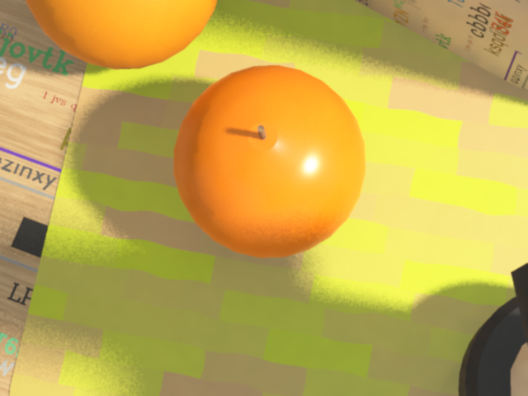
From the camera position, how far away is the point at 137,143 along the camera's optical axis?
475 mm

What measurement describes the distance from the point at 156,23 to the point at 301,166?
0.083 meters

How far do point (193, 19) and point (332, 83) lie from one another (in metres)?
0.071

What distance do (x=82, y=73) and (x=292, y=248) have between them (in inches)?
5.23

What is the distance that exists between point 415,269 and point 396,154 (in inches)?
1.93

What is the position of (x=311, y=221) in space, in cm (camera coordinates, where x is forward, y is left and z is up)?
(40.8, -1.7, -0.9)

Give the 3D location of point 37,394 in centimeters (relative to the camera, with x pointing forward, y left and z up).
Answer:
(45.3, 9.2, -8.0)

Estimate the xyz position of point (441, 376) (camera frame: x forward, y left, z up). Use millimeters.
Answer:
(443, -71, -71)

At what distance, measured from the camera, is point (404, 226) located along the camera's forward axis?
1.502 ft

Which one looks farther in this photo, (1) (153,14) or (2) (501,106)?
(2) (501,106)

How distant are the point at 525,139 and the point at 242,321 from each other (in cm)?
13.9

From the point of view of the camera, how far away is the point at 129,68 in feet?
1.490

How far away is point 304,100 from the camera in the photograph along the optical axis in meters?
0.407

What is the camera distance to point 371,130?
0.468 metres

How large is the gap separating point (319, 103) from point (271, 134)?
0.023 m

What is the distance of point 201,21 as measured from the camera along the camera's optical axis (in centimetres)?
44.5

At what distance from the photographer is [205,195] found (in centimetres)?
40.8

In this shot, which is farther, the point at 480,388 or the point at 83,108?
the point at 83,108

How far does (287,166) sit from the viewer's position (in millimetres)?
398

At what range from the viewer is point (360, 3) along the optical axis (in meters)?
0.481

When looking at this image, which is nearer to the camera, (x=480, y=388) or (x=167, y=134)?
(x=480, y=388)
